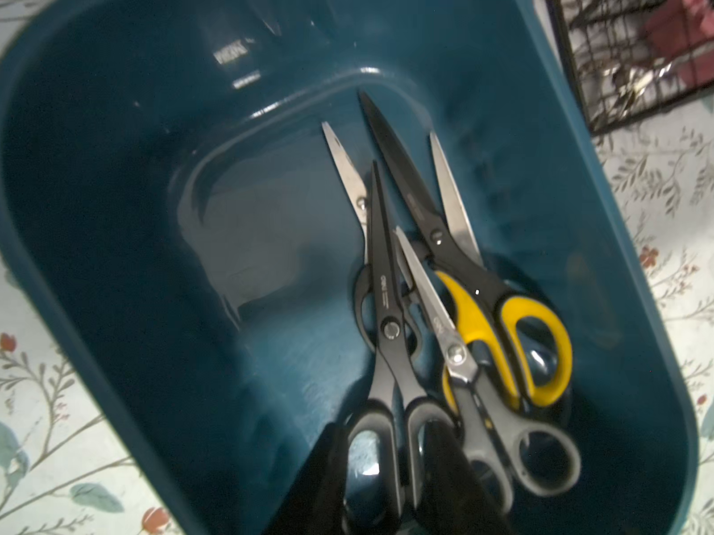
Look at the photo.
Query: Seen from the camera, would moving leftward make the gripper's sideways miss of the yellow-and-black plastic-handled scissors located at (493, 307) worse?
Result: Yes.
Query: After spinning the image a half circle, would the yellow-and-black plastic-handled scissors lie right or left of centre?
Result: Left.
